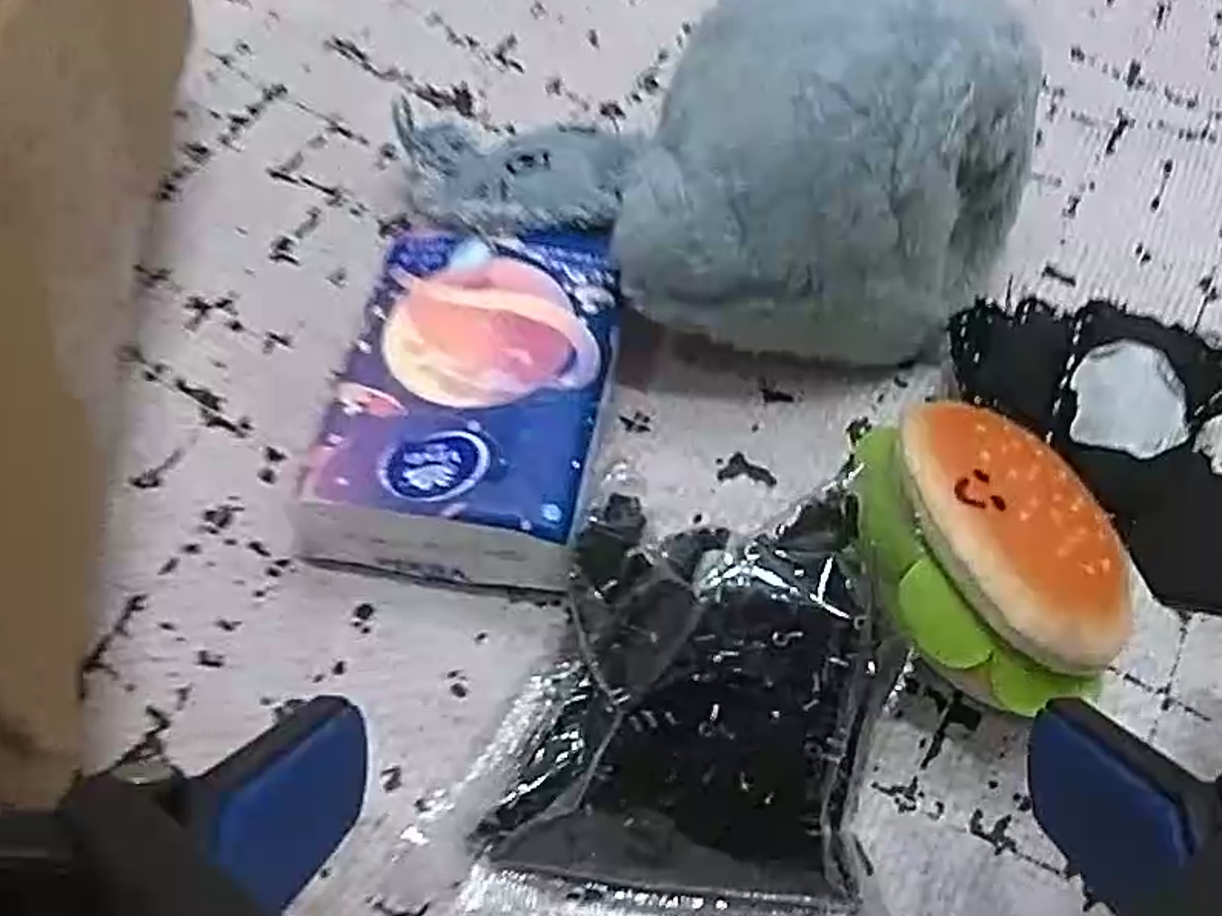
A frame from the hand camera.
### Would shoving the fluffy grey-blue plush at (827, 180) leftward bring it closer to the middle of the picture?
yes

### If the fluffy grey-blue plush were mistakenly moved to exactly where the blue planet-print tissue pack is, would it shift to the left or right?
left

